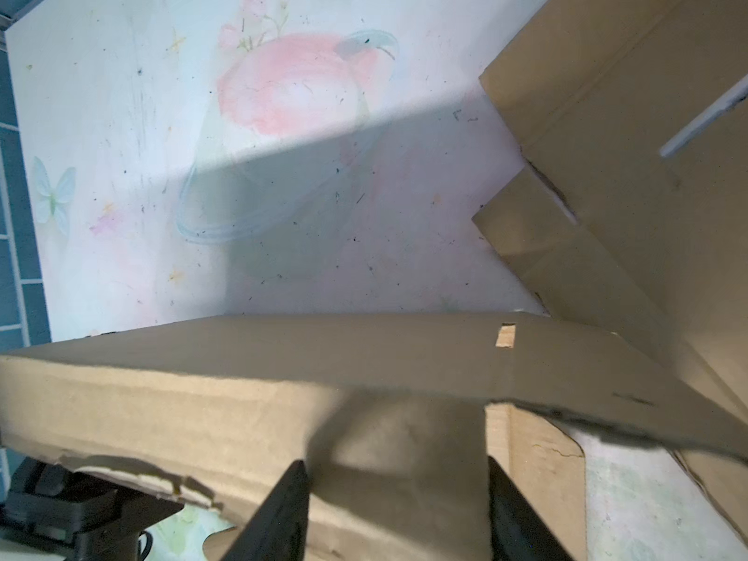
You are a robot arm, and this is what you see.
- Camera-to-cardboard at x=687, y=262 range? Roughly is fine.
- ~18 centimetres.
- How far must I translate sideways so my jaws align with the cardboard at x=687, y=262? Roughly is fine.
- Right 17 centimetres.
- Based on the hand-eye camera, up or down to aim at the cardboard at x=687, y=262?
- Up.
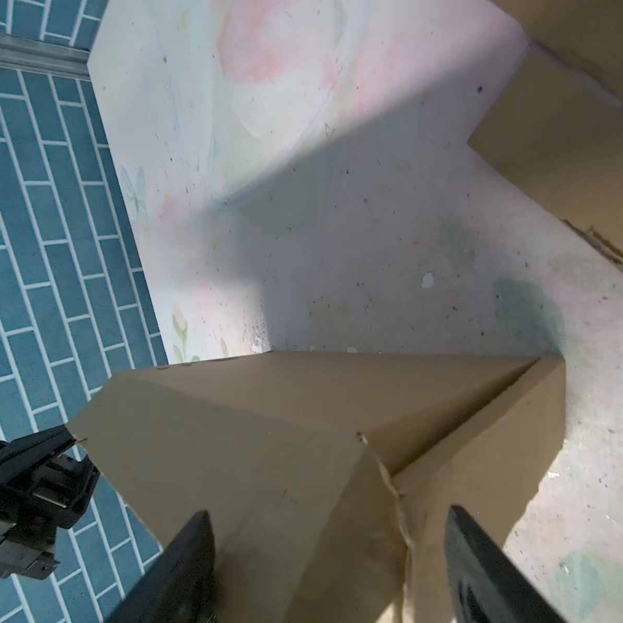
- Camera-to-cardboard at x=322, y=554 range? Roughly is fine.
- ~8 centimetres.
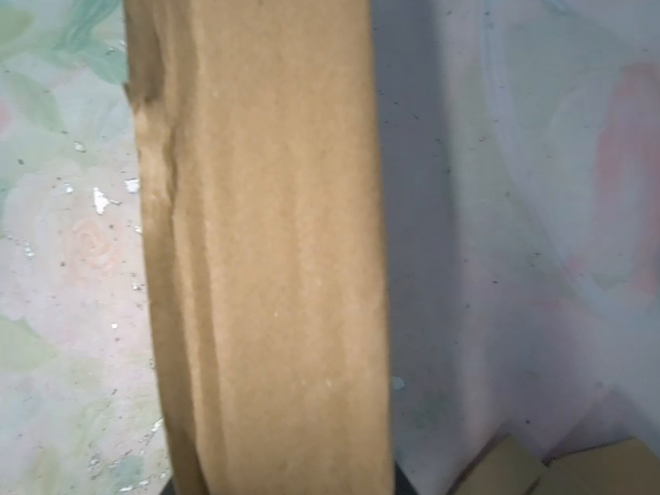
- Camera-to-cardboard at x=253, y=88 range? Roughly is fine.
- ~7 centimetres.
